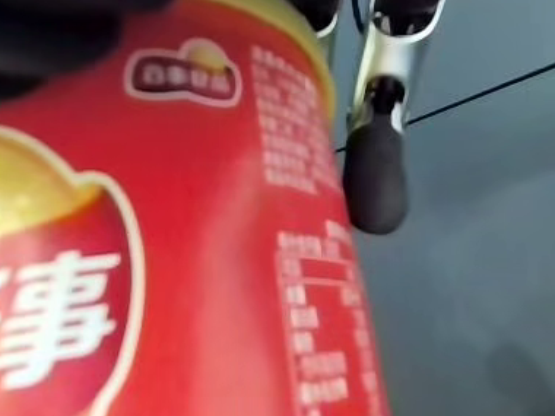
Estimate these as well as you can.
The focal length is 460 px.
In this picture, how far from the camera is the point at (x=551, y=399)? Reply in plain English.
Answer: Looking through the camera, the point at (x=551, y=399) is about 17 centimeters away.
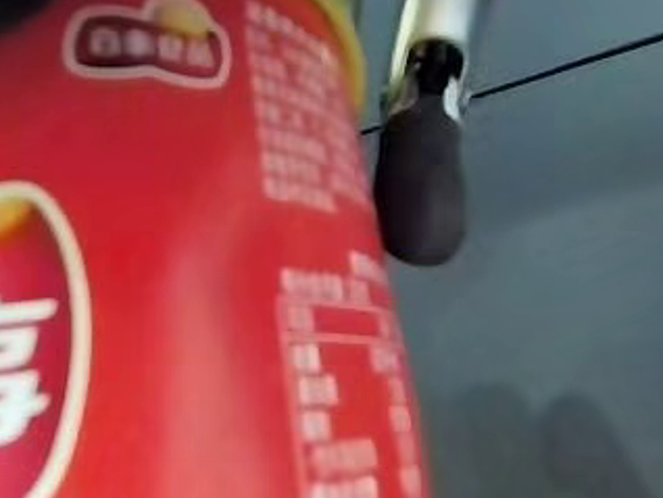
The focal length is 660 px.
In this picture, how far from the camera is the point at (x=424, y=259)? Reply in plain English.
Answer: Looking through the camera, the point at (x=424, y=259) is about 11 centimeters away.
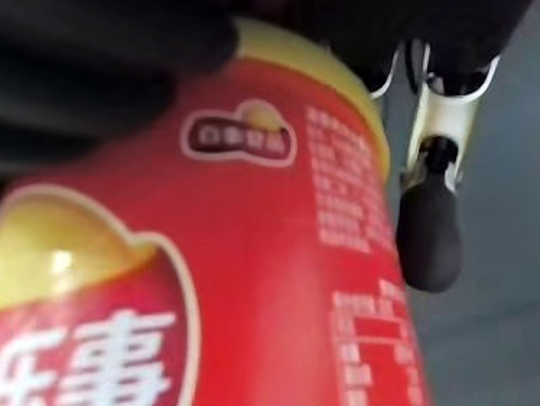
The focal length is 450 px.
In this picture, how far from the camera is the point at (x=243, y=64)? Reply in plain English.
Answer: Looking through the camera, the point at (x=243, y=64) is about 7 centimeters away.
